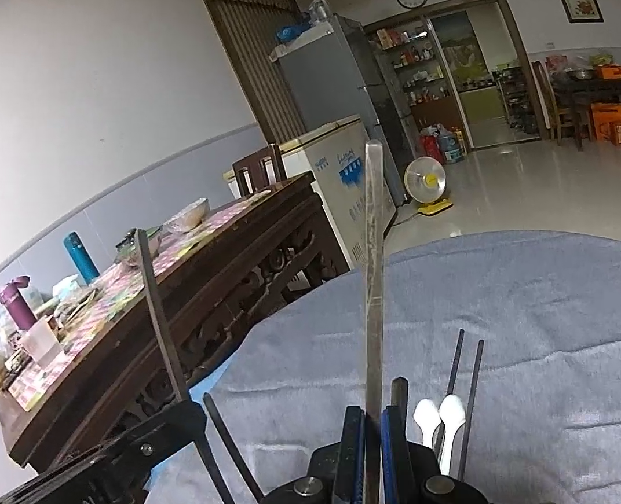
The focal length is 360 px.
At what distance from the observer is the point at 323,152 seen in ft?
6.244

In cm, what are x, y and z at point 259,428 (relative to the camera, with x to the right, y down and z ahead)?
(-7.5, 23.2, 43.3)

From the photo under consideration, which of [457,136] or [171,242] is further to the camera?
[457,136]

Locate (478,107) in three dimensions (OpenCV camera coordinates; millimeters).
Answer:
(2123, -2062, 4145)

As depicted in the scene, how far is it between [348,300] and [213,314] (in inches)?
10.32

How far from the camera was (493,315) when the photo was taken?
16.99 inches

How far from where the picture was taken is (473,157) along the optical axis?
368.8cm

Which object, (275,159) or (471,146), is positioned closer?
(275,159)

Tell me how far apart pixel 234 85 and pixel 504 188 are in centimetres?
218.1

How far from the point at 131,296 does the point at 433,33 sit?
177.65 inches

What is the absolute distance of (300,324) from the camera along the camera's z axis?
635 mm

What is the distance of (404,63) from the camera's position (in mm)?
3937

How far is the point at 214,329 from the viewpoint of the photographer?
66.4 cm

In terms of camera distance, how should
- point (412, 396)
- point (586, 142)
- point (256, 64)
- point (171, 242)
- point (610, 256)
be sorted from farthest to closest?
1. point (586, 142)
2. point (256, 64)
3. point (171, 242)
4. point (610, 256)
5. point (412, 396)

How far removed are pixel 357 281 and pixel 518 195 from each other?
2190mm

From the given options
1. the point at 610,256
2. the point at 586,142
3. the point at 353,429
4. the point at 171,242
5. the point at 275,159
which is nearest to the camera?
the point at 353,429

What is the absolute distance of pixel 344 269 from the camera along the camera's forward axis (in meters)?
1.103

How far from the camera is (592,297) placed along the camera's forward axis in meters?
0.366

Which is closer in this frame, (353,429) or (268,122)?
(353,429)

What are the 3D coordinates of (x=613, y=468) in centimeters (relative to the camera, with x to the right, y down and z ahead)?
(25.3, 17.2, 17.3)

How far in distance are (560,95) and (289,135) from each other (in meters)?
2.961

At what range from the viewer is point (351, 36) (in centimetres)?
256.2

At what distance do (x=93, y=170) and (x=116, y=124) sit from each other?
0.291 m
